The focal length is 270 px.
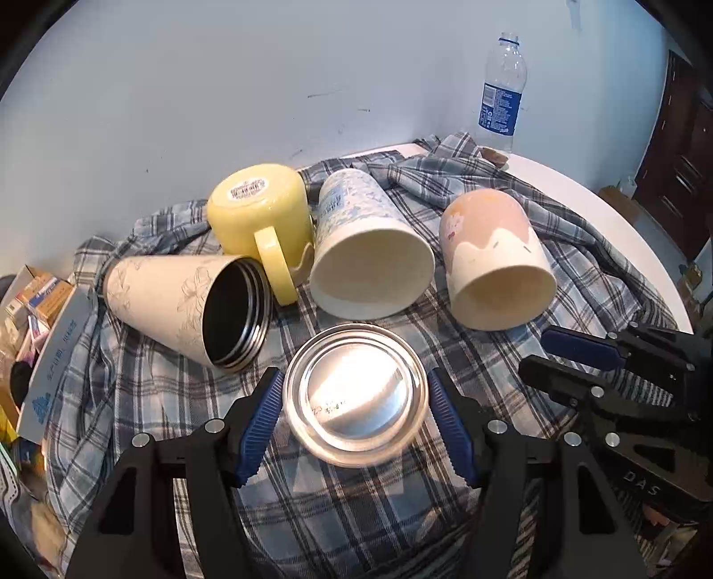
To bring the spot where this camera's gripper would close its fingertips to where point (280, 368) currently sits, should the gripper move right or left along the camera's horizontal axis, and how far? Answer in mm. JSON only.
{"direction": "left", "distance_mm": 58}

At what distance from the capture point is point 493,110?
0.993 feet

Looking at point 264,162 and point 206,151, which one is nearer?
point 206,151

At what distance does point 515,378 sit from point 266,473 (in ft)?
0.657

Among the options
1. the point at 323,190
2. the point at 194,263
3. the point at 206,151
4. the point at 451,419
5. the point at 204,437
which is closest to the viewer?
the point at 204,437

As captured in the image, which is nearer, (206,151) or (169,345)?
(169,345)

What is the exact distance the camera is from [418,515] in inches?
5.30

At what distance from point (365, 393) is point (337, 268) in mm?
91

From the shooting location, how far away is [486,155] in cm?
36.8

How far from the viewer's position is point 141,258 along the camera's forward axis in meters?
0.188

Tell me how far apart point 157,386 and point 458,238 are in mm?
266

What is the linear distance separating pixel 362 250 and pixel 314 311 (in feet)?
0.266

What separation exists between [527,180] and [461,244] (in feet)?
1.085

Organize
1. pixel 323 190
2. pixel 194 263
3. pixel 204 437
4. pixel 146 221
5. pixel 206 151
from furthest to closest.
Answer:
pixel 206 151
pixel 146 221
pixel 323 190
pixel 194 263
pixel 204 437

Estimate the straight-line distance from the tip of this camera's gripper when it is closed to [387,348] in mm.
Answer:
19

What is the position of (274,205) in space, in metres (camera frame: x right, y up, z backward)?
(-0.060, 0.069, -0.185)

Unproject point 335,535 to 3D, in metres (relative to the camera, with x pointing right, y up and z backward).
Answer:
(-0.014, -0.152, -0.128)

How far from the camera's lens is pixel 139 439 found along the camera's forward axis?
0.197 ft

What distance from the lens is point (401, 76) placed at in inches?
12.84

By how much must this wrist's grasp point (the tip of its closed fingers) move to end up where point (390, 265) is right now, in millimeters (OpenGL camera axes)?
(24, 59, -63)

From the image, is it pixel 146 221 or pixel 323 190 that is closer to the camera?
pixel 323 190

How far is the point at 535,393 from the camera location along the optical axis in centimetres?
17.6

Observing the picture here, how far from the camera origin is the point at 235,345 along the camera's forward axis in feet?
0.682

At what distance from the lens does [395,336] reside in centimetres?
13.4

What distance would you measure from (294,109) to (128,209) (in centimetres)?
27.8

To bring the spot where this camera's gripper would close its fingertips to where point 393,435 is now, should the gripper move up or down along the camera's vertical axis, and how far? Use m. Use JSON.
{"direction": "down", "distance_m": 0.026}

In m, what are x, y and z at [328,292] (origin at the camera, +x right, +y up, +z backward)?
(-0.020, 0.006, -0.199)
